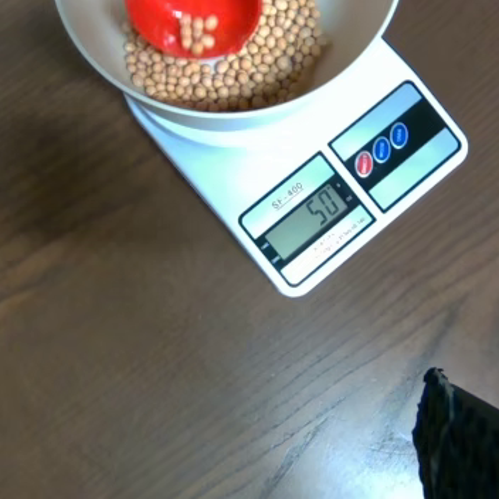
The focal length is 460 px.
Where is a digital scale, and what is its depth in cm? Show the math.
Position in the image: (306, 180)
Opposite edges: (207, 202), (391, 49)
Span in the image = sqrt((391 - 207)**2 + (202 - 49)**2) = 239 px
Physical span ~ 15.4 cm
Depth = focal length * physical span / span in the image = 460 * 15.4 / 239 = 29.6 cm
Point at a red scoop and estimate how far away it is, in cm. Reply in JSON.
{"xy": [162, 10], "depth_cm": 24.2}
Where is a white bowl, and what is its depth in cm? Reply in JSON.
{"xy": [357, 14], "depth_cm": 24.0}
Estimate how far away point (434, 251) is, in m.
0.300
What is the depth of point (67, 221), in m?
0.308
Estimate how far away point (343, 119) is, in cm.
29.0
